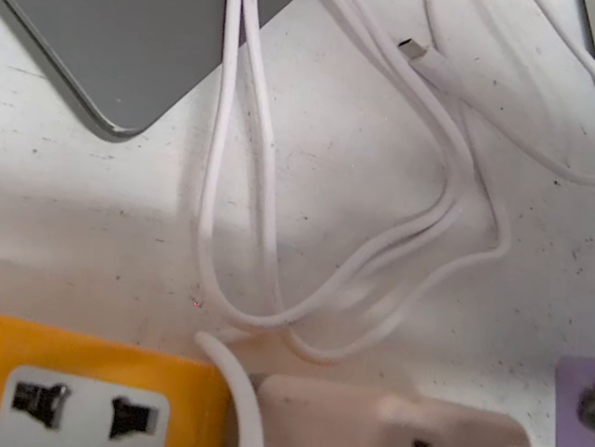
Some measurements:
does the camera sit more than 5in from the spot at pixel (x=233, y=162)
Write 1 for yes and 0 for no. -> 1
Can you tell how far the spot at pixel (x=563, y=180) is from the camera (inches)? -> 11.2in
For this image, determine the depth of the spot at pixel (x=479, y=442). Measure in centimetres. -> 11.1cm
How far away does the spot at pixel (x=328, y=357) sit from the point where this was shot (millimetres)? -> 190mm
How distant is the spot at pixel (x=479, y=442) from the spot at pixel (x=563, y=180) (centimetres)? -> 20.0cm
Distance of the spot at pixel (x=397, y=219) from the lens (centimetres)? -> 21.9cm
